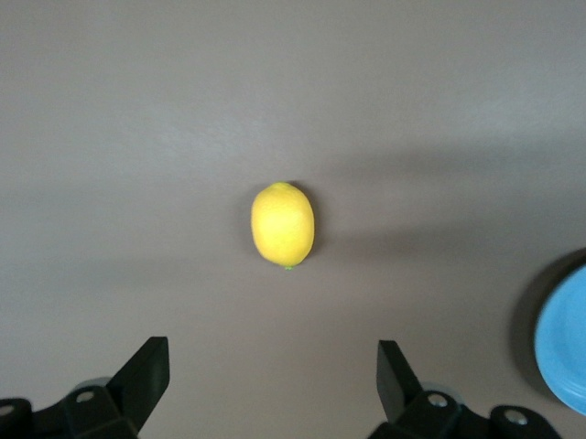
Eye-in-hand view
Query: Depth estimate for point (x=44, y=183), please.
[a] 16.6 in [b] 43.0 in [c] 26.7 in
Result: [a]
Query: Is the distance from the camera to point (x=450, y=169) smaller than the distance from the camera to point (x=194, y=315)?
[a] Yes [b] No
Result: [a]
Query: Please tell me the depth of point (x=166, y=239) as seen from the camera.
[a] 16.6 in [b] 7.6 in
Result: [a]
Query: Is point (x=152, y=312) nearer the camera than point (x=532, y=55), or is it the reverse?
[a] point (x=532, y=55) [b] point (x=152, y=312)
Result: [a]
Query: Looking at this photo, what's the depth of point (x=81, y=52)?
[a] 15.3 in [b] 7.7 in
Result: [a]
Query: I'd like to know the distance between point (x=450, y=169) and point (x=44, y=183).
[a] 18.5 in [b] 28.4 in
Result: [a]
